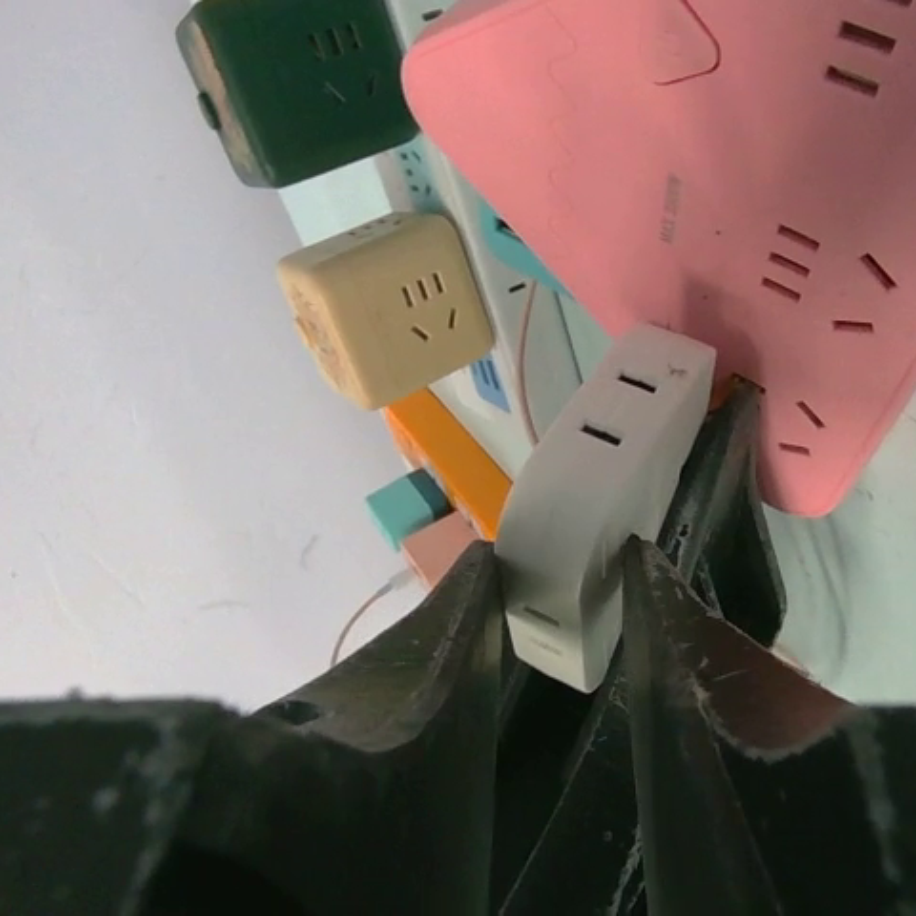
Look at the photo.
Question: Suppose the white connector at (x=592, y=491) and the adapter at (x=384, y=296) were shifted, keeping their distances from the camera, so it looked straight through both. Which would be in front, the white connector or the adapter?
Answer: the white connector

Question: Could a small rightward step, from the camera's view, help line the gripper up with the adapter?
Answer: no

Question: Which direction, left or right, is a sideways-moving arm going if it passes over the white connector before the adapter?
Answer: left

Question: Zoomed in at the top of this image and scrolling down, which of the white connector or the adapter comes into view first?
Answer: the adapter

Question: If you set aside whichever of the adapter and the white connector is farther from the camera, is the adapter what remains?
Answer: no

